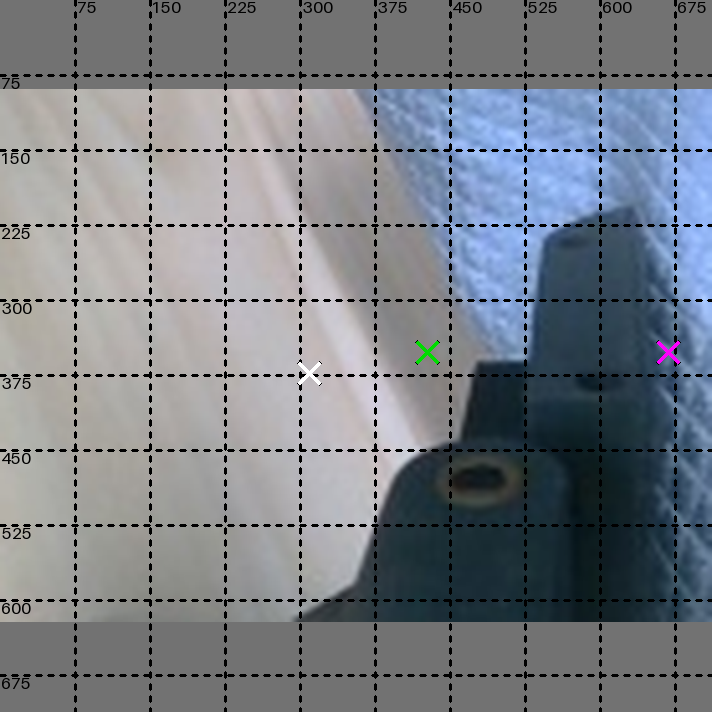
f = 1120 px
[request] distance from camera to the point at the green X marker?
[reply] 162 mm
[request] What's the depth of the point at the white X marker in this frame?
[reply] 166 mm
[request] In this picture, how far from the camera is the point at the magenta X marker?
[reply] 88 mm
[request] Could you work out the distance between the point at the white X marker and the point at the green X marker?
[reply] 17 mm
